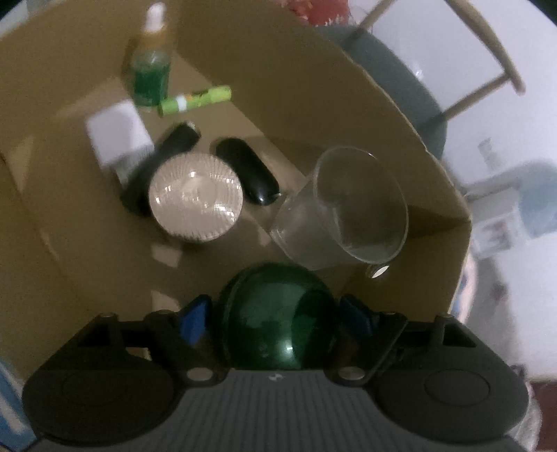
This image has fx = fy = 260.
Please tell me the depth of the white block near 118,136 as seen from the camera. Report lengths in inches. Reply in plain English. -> Somewhere near 5.6 inches.
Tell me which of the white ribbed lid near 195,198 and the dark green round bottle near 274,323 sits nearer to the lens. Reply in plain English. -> The dark green round bottle is closer.
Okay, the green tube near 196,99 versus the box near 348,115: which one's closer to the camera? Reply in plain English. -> the box
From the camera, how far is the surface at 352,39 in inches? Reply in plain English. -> It's 18.1 inches away.
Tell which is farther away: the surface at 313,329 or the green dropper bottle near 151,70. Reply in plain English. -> The green dropper bottle near 151,70 is further.
